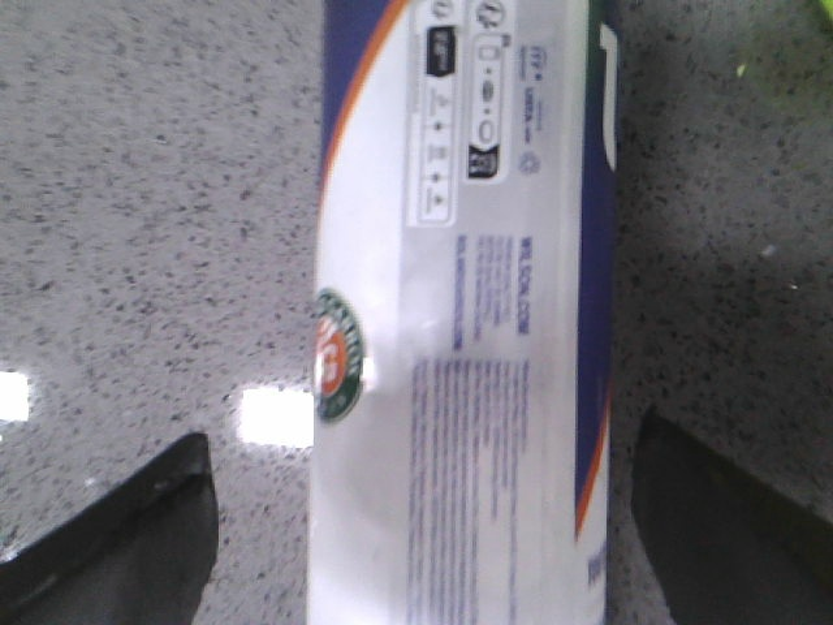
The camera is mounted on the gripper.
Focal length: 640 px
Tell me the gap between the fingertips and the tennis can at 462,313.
31 mm
